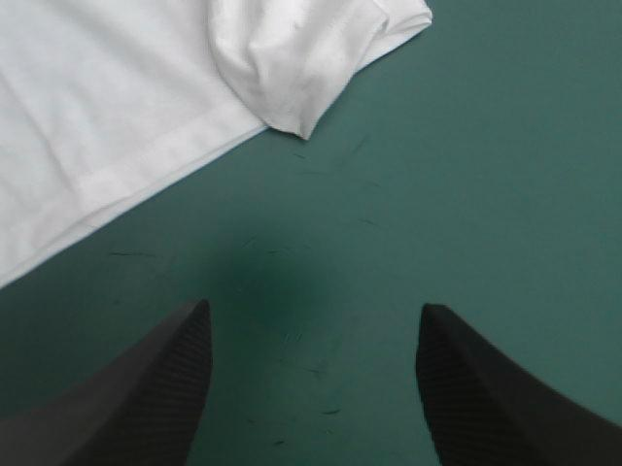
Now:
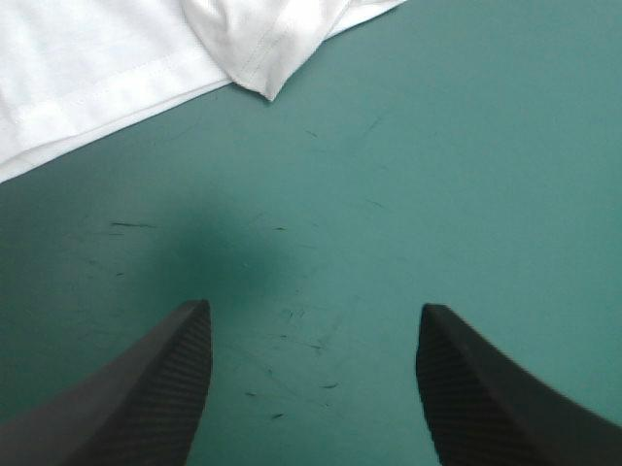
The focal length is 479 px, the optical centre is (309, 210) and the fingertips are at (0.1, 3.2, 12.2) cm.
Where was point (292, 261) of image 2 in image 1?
[293, 285]
